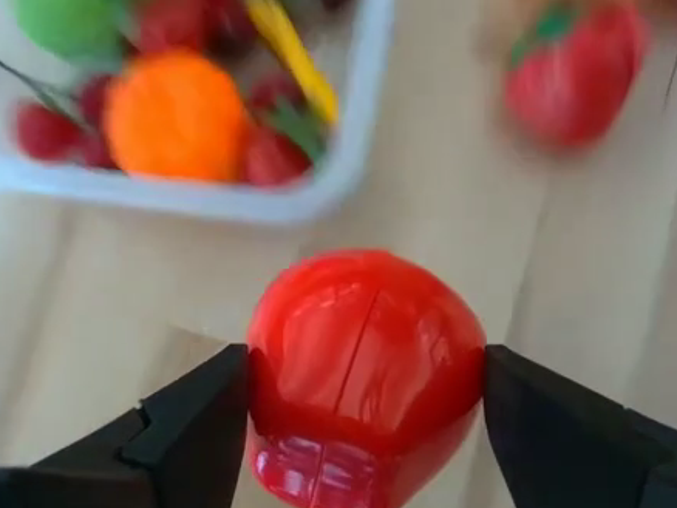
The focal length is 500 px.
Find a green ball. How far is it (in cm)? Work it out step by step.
Pixel: (68, 22)
Edge pixels: (20, 29), (118, 29)
Apparent size = 118 - 20 = 98 px
Real size: about 3.7 cm
Depth = focal length * real size / apparent size = 500 * 3.7 / 98 = 18.9 cm
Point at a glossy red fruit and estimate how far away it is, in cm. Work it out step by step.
Pixel: (367, 338)
Edge pixels: (248, 339), (465, 433)
Apparent size = sqrt((465 - 248)^2 + (433 - 339)^2) = 236 px
Real size: about 5.0 cm
Depth = focal length * real size / apparent size = 500 * 5.0 / 236 = 10.6 cm
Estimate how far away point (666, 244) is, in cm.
18.3
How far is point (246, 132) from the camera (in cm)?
17.8
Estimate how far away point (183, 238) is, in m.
0.205
